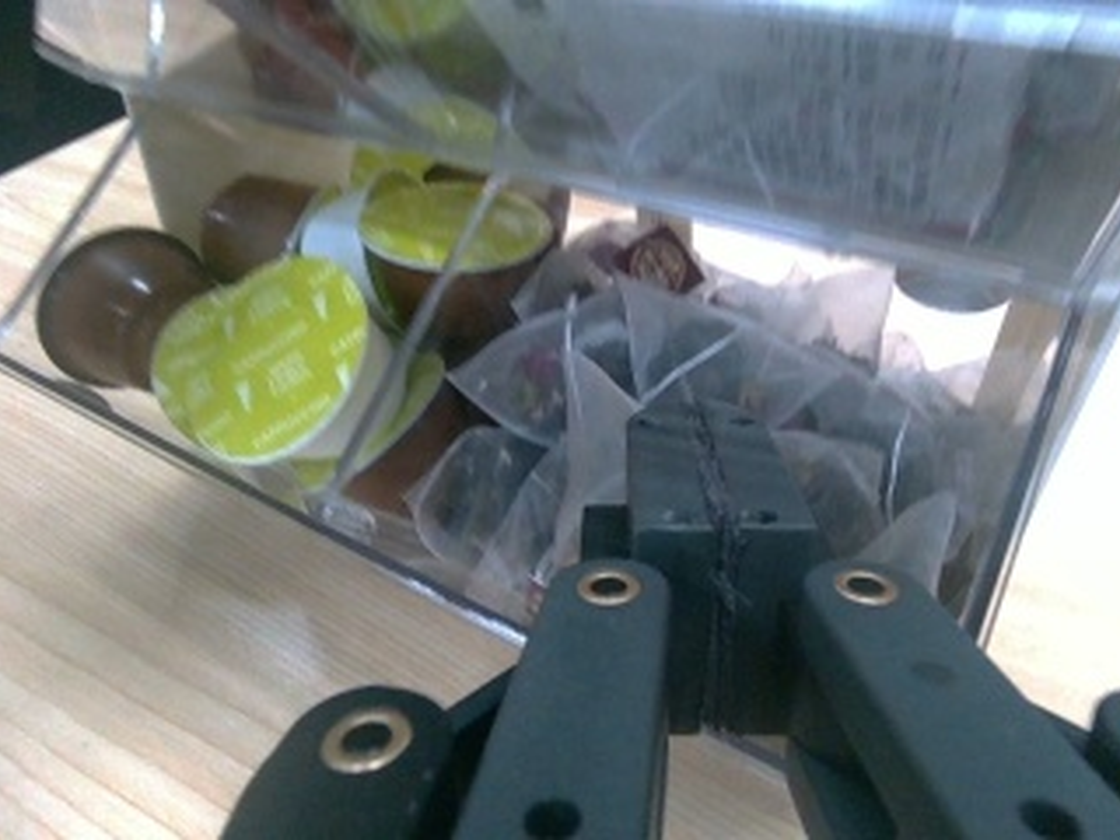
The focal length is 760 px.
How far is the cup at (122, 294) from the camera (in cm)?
22.2
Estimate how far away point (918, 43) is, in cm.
9.3
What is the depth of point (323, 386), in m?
0.173
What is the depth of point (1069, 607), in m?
0.221
